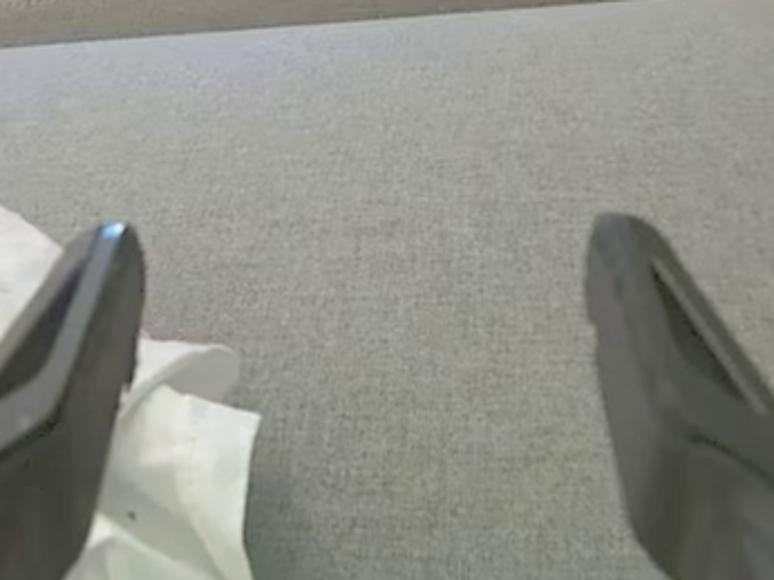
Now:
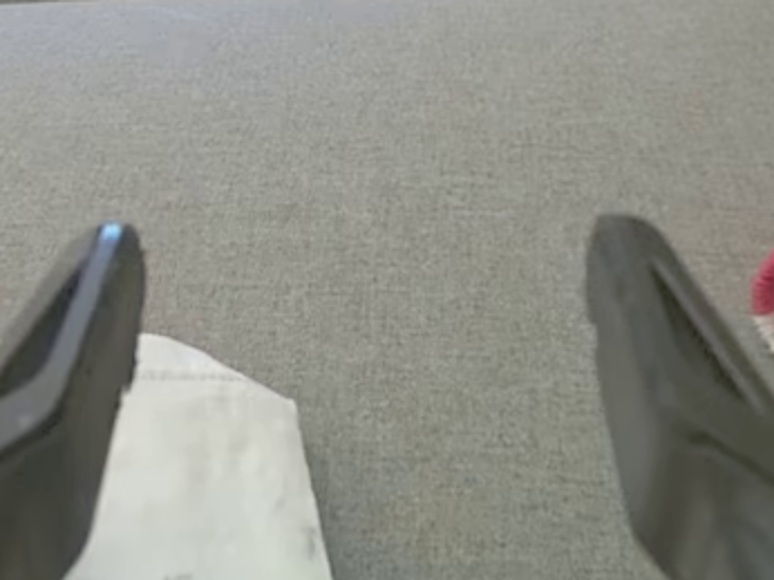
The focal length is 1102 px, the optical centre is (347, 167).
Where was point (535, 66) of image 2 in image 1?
[626, 85]
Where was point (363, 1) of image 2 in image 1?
[451, 28]
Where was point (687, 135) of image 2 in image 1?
out of view
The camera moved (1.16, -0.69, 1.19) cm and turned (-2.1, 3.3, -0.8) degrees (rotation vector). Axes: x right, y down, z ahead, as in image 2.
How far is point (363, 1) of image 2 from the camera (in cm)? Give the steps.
Match in image 1: (451, 28)
Lens distortion: small
Without the rotation = (451, 28) rotated by (2.1, -3.3, 0.8) degrees = (390, -12)
Disparity in x = 390 - 363 = 27 px
Pixels from centre = 390 - 347 = 43 px
Depth = (focal length · move right - pixels from centre · move ahead) / disparity = (1102 · 1.16 - 43 · 1.19) / 27 = (1278.32 - 51.17) / 27 = 1227.15 / 27 = 45.5 cm
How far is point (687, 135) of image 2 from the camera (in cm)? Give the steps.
Match in image 1: out of view, so can't triangulate
Depth ≈ 34.4 cm
